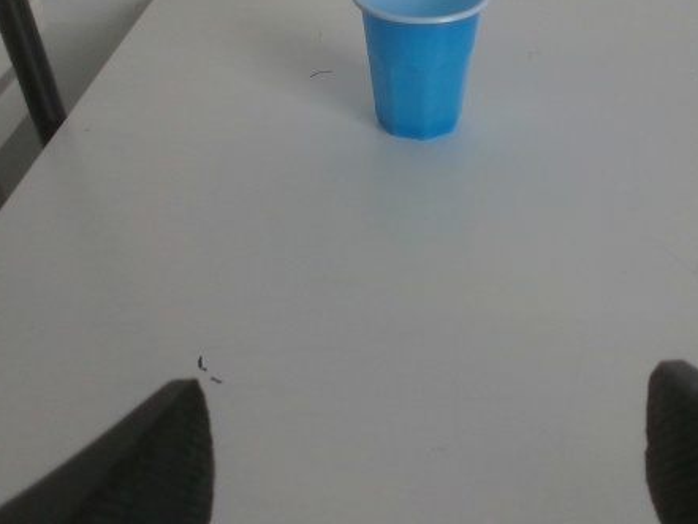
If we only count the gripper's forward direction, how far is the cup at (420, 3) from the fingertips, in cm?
33.9 cm
